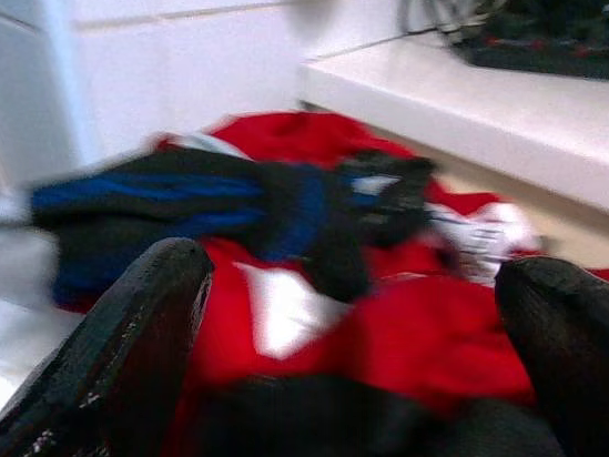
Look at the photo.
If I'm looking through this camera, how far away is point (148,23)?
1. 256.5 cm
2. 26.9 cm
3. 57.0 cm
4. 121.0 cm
2. 26.9 cm
